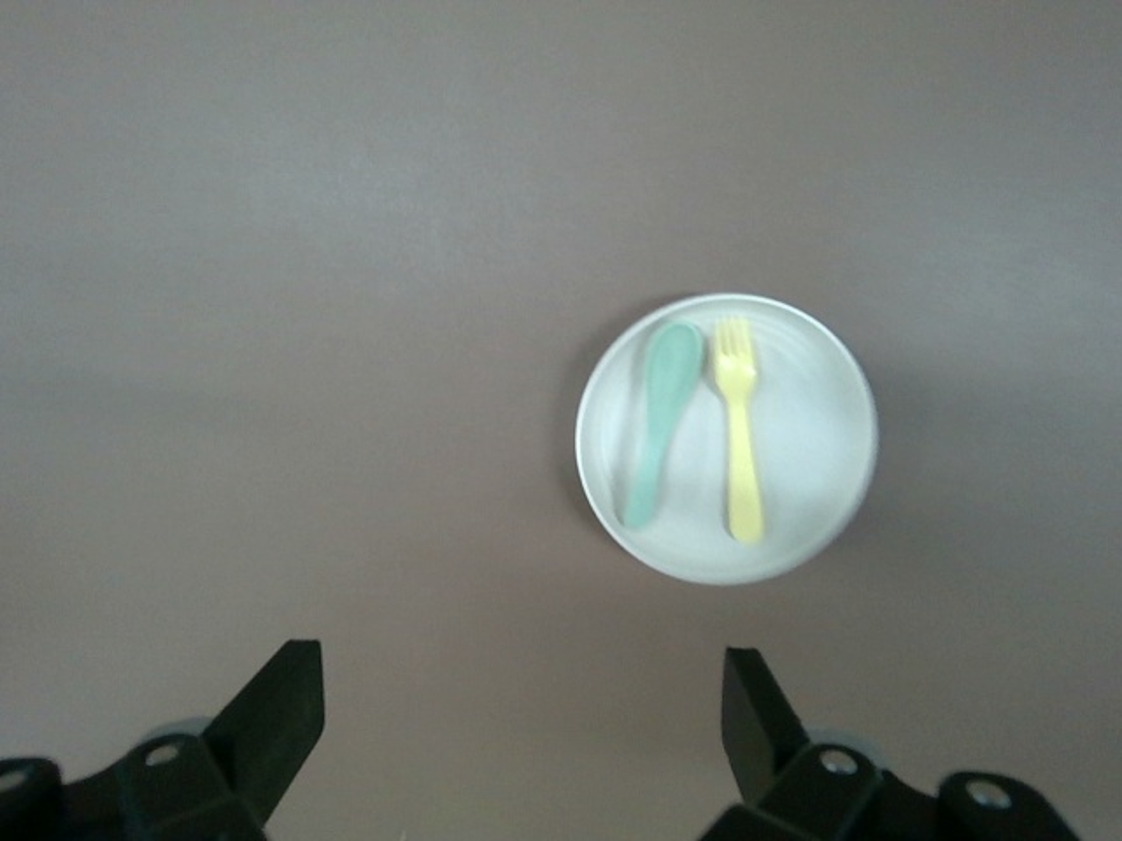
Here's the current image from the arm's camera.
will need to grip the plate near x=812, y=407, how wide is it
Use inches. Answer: 8.1 in or so.
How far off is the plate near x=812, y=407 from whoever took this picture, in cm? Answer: 47.2 cm or so.
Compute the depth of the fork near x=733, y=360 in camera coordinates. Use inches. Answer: The depth is 18.1 in.
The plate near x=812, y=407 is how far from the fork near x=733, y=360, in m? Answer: That's roughly 0.068 m.
